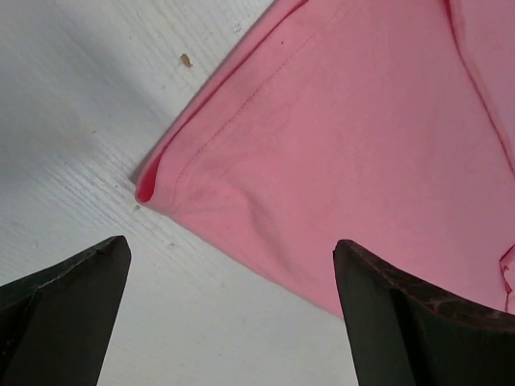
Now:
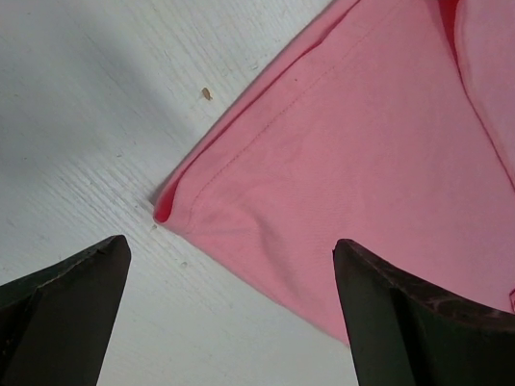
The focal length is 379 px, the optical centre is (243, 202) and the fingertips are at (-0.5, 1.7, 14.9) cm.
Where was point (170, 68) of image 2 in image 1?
[144, 32]
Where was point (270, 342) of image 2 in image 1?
[264, 320]
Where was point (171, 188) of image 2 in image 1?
[153, 165]
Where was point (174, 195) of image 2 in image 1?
[156, 173]
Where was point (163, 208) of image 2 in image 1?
[145, 187]
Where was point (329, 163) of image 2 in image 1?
[320, 132]
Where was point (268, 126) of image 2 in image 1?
[253, 95]
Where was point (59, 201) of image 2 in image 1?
[32, 185]
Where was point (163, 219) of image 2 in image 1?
[145, 199]
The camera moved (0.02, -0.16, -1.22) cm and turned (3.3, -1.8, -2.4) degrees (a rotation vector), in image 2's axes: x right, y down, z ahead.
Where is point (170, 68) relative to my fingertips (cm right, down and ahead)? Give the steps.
Same point in image 1: (144, 32)
Lens distortion: small
Without the rotation = (144, 32) rotated by (-3.3, 1.8, 2.4) degrees = (165, 55)
Parallax in y = 55 - 68 = -13 px
Pixels from centre = 55 - 202 = -147 px
Depth = (focal length * move down - pixels from centre * move ahead) / parallax = (379 * (-0.16) - (-147) * (-1.22)) / (-13) = (-60.64 - 179.34) / (-13) = -239.98 / (-13) = 18.5 cm
Right of the camera = (x - centre x) * depth / focal length = (170 - 243) * 18.5 / 379 = -3.6 cm
Down from the camera = (y - centre y) * depth / focal length = (68 - 202) * 18.5 / 379 = -6.5 cm
Offset = (right, down, depth) - fingertips = (-3.6, -6.5, 18.5) - (-0.5, 1.7, 14.9) = (-3.1, -8.2, 3.6) cm
Between the fingers? no
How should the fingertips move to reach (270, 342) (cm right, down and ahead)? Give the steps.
Same point in image 1: (264, 320)
Lens distortion: small
Without the rotation = (264, 320) rotated by (-3.3, 1.8, 2.4) degrees = (271, 346)
Parallax in y = 346 - 342 = 4 px, too small to triangulate
Depth ~ 30.1 cm
Right of the camera = (x - centre x) * depth / focal length = (270 - 243) * 30.1 / 379 = 2.1 cm
Down from the camera = (y - centre y) * depth / focal length = (342 - 202) * 30.1 / 379 = 11.1 cm
Offset = (right, down, depth) - fingertips = (2.1, 11.1, 30.1) - (-0.5, 1.7, 14.9) = (2.6, 9.4, 15.2) cm
Between the fingers? no
